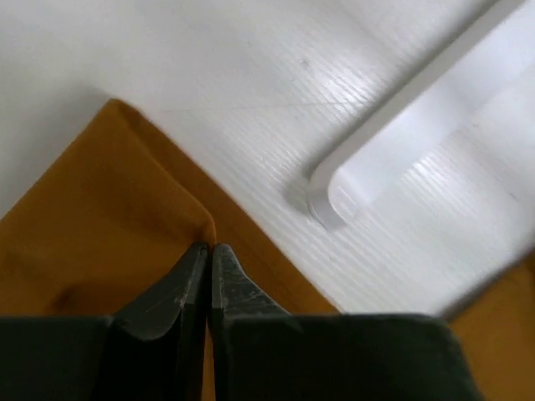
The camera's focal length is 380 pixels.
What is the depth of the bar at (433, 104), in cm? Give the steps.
Actual size ≈ 3.4 cm
Opposite edges: (411, 79), (456, 130)
Size in the image = √((456 − 411)² + (130 − 79)²) = 68 px
Distance = focal length × actual size / size in the image = 380 × 3.4 / 68 = 19.0 cm
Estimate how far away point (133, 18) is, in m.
0.187
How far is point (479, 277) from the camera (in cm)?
23.7
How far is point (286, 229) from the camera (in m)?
0.223
